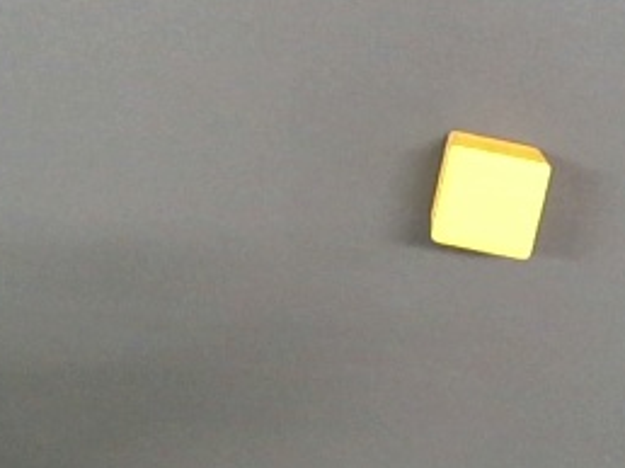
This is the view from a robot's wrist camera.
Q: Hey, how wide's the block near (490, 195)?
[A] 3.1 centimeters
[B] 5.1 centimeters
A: [B]
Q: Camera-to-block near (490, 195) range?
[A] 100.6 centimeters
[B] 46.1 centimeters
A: [B]
